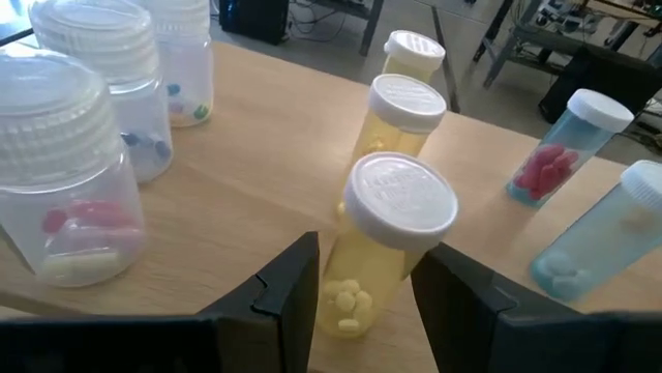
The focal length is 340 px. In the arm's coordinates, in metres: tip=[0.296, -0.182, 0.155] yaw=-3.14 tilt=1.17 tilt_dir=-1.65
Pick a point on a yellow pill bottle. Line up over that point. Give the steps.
Yellow pill bottle: at (382, 244)
Going straight down, the gripper lands at: (370, 244)
Gap right in the image ~ -0.007 m (measured parallel to the ground, though from here the point appears right of the landing spot)
Gap up in the image ~ -0.022 m
Image right, in the arm's axes = (cos(yaw), sin(yaw)) = (cos(-3.14), sin(-3.14)) = (-1.000, -0.002)
Image up, in the arm's axes = (-sin(yaw), cos(yaw)) = (0.002, -1.000)
Move = gap right * image right + gap up * image up = -0.007 * (-1.000, -0.002) + (-0.022) * (0.002, -1.000) = (0.007, 0.022) m
Target = tip + move = (0.296, -0.182) + (0.007, 0.022) = (0.303, -0.160) m
Distance to move = sqrt(0.007**2 + 0.022**2) = 0.023 m
Lined up to begin with (within 0.02 m)? 0.023 >= 0.02, so no
